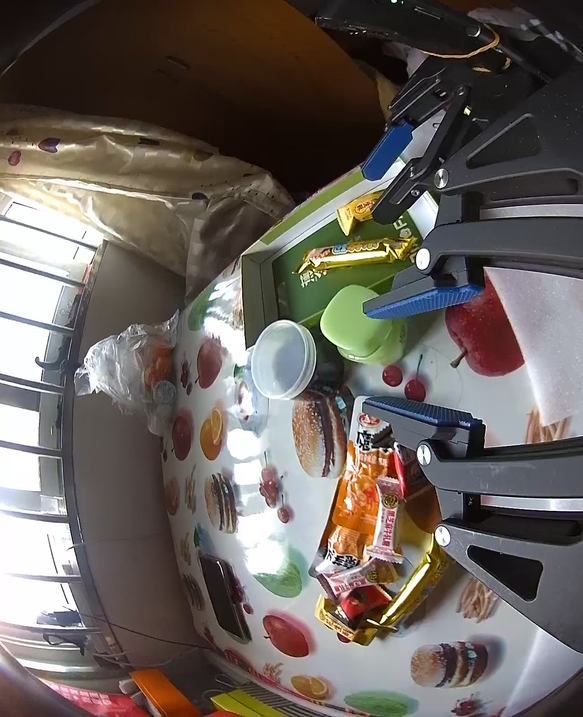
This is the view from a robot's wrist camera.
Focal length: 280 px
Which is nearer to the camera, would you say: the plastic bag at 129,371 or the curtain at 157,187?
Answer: plastic bag
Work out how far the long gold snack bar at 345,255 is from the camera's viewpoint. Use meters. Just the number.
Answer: 0.254
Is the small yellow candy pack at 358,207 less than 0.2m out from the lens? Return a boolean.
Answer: false
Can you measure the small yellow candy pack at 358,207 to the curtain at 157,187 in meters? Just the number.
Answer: 0.542
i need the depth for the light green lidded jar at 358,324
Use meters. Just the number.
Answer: 0.187
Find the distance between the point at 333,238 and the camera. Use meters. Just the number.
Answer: 0.296
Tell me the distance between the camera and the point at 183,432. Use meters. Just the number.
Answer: 0.452
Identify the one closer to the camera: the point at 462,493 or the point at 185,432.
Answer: point at 462,493
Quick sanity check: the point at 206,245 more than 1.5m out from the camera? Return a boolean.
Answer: false
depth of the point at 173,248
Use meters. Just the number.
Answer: 0.676
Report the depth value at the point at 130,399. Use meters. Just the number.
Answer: 0.426
